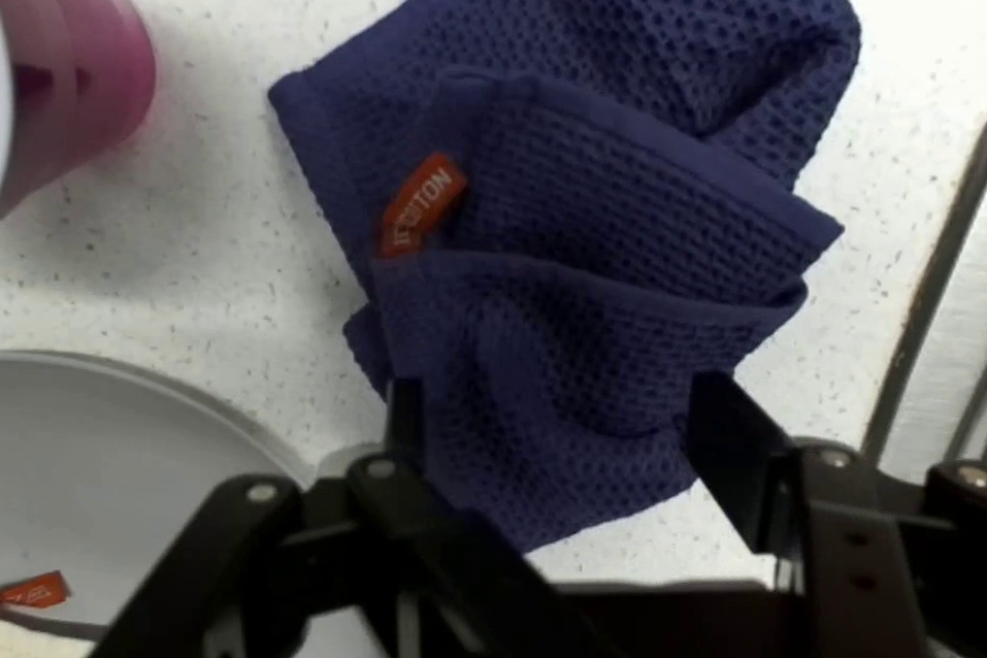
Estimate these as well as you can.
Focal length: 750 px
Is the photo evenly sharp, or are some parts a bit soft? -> Some parts are a bit soft
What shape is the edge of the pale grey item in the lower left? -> Curved, like part of a circle
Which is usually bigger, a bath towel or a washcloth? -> A bath towel
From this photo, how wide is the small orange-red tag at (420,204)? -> About 0.015 m.
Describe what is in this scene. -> A crumpled dark blue textured cloth with an orange-red tag lies on a pale speckled surface, with black gripper fingers reaching in from the bottom. A pink item is in the upper left and a pale grey rounded dish is in the lower left.
